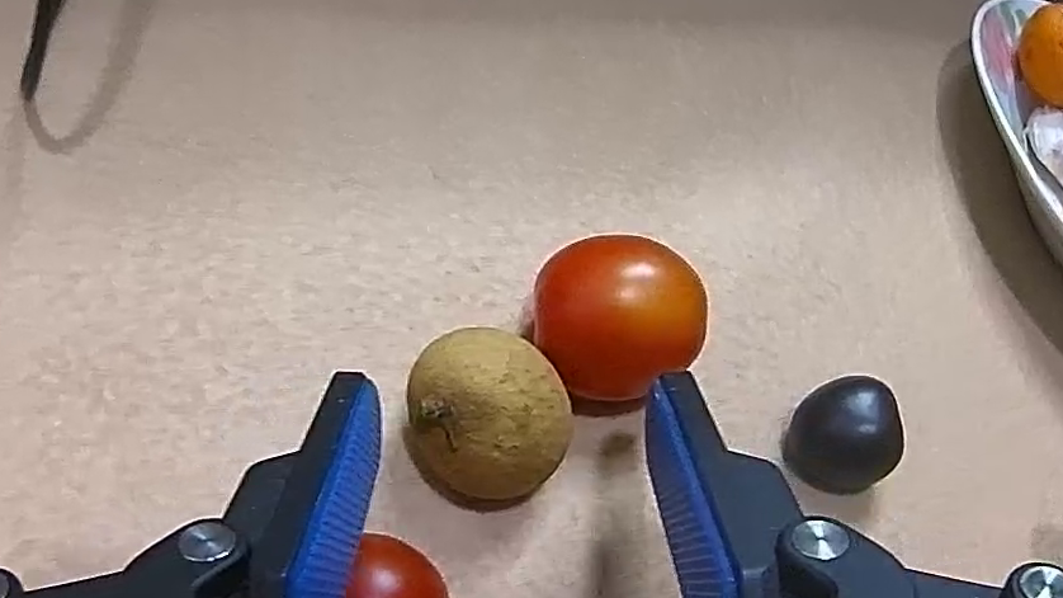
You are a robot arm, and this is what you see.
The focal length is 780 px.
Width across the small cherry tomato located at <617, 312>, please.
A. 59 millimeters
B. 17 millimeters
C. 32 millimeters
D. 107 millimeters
C
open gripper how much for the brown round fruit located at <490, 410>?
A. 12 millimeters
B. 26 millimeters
B
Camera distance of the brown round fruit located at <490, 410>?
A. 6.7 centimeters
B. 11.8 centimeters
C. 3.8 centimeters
B
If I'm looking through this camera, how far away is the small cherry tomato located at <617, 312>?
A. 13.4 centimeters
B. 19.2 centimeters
A
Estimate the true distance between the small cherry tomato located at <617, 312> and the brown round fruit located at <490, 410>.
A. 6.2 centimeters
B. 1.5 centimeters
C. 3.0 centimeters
C
